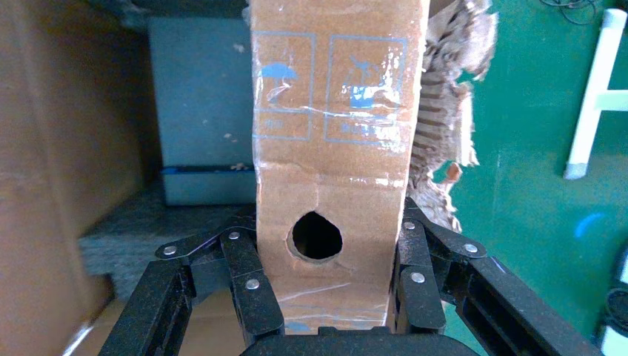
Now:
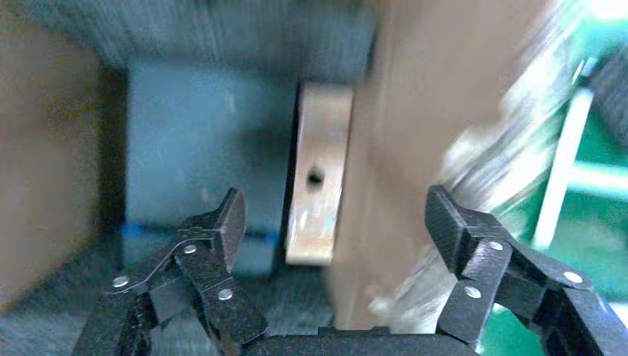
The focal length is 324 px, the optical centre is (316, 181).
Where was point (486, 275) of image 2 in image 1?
on the gripper
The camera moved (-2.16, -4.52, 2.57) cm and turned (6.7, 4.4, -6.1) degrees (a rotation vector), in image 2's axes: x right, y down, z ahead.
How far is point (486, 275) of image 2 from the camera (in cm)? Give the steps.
Match in image 1: it moves with the camera, so can't triangulate
Estimated depth: about 9.2 cm
